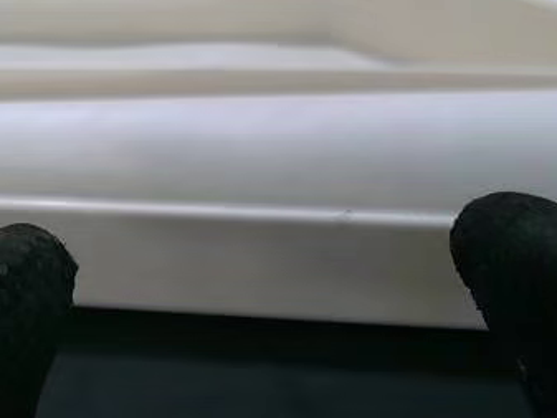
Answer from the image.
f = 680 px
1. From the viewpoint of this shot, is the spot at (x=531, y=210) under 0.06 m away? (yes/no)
No
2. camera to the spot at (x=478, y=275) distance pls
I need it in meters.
About 0.095 m
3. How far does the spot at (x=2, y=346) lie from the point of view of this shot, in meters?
About 0.072 m
